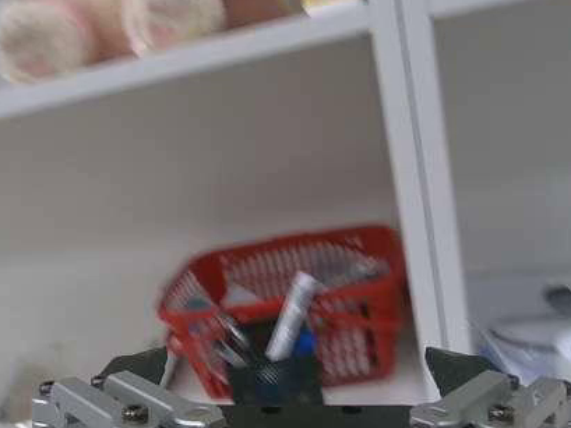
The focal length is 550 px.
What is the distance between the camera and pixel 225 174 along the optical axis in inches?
25.68

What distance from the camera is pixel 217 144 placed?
64.0 cm

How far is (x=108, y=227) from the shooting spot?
27.19 inches

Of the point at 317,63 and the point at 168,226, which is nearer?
the point at 317,63

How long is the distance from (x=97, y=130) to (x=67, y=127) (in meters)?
0.036

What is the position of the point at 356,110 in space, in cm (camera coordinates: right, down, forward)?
(7.8, -11.4, 61.1)

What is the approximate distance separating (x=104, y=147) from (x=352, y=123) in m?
0.295

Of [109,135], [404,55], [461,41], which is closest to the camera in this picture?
[404,55]

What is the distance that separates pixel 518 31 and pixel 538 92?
68mm

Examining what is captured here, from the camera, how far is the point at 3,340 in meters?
0.761

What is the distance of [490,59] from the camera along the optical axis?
57.8cm

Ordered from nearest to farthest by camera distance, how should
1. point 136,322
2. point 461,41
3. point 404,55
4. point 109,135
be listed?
point 404,55
point 461,41
point 109,135
point 136,322

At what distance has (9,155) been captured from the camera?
2.183 ft

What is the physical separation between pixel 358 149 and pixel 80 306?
1.402 ft

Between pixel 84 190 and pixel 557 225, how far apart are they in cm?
56.4

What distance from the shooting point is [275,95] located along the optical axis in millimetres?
614

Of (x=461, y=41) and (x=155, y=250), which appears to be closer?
(x=461, y=41)

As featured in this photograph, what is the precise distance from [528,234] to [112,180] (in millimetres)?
496

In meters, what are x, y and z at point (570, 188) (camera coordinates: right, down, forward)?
(0.317, -0.028, 0.616)

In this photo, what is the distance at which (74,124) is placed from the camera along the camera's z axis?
2.117 feet

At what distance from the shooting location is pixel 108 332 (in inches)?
28.97

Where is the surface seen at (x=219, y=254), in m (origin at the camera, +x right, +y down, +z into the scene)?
(-0.079, 0.049, 0.652)
